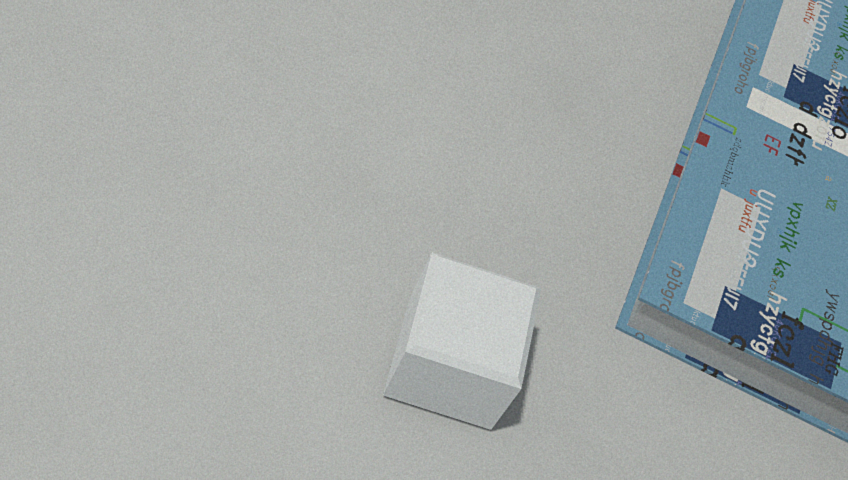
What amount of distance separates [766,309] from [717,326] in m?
0.01

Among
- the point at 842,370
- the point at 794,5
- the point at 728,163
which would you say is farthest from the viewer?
the point at 794,5

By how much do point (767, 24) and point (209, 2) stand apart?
0.13 m

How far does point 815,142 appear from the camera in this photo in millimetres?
279

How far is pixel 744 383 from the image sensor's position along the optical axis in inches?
10.08

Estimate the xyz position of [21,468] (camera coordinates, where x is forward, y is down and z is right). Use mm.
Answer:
(212, 40, -71)

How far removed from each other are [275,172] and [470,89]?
5.3 cm

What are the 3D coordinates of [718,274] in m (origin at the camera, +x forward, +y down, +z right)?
(0.253, 0.007, 0.061)

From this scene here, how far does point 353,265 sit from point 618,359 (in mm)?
59

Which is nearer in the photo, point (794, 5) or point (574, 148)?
point (574, 148)

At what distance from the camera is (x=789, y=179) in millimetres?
271

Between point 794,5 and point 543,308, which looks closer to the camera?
point 543,308

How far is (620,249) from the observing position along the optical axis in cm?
26.8

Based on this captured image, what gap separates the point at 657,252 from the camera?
9.92 inches

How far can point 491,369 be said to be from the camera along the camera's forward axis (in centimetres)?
21.9

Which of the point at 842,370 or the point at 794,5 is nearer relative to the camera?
the point at 842,370

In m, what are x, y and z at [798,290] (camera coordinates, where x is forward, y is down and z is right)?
(0.256, 0.011, 0.079)

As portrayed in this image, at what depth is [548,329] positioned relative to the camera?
0.25 m

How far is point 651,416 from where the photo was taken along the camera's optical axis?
0.813ft

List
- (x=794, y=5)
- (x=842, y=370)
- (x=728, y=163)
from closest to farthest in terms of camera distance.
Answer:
(x=842, y=370)
(x=728, y=163)
(x=794, y=5)

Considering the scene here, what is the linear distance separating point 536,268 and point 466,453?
0.05m

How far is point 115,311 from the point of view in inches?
9.12

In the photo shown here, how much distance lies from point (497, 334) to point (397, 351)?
0.02m
